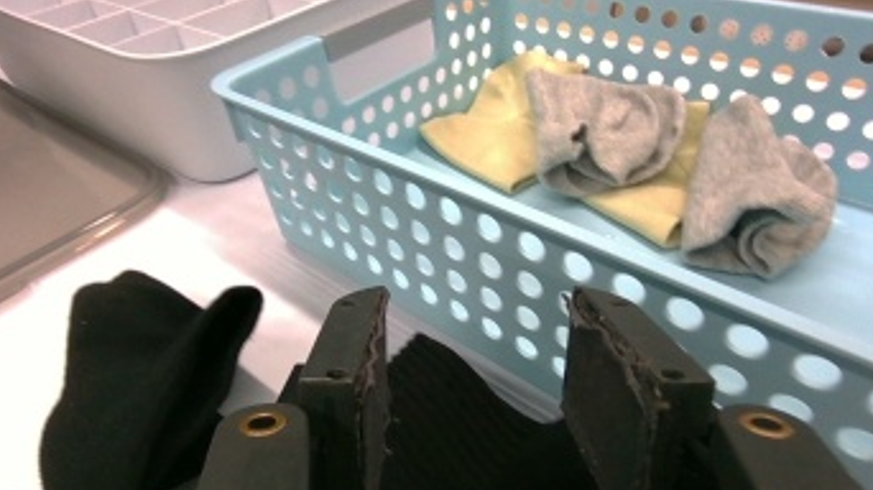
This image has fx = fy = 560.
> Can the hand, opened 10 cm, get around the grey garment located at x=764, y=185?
Yes.
